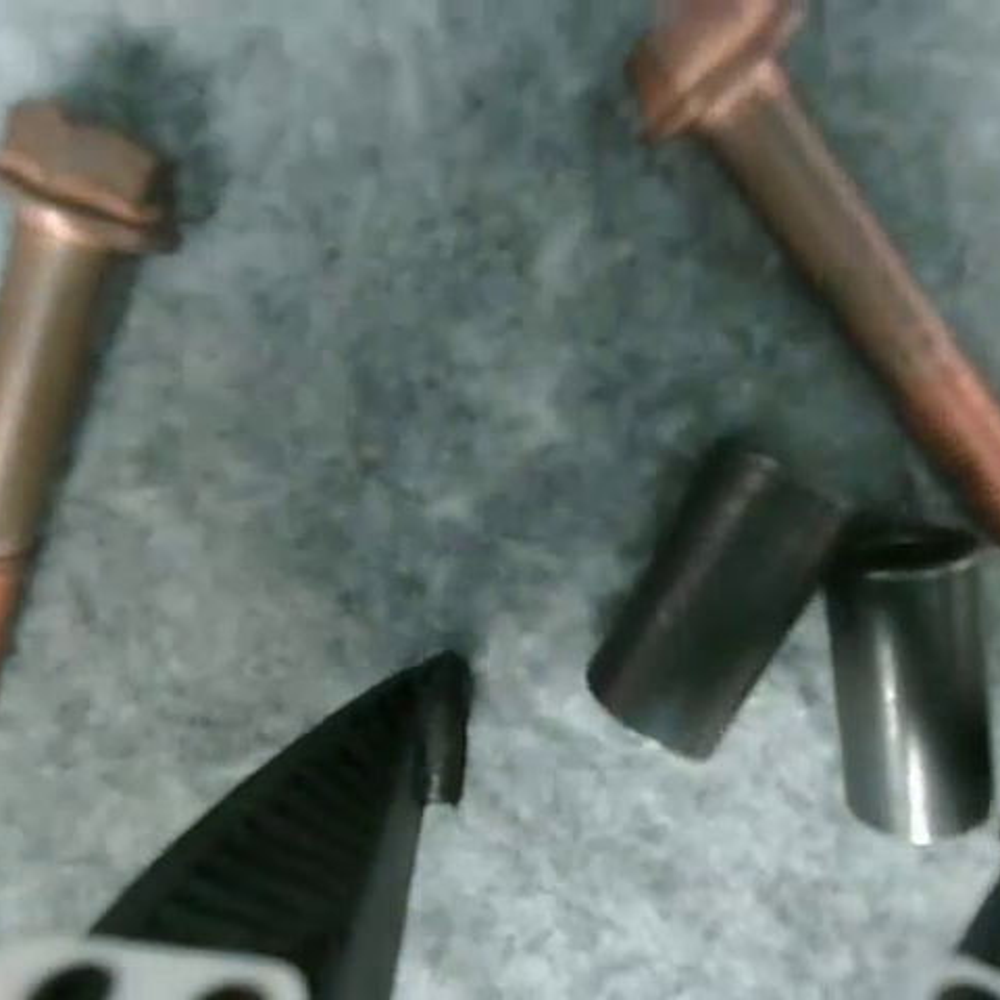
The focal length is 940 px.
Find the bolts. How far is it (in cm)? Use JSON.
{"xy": [28, 396], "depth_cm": 10.4}
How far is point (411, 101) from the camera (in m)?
0.109
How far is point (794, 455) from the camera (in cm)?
12.3
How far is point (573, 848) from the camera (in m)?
0.135
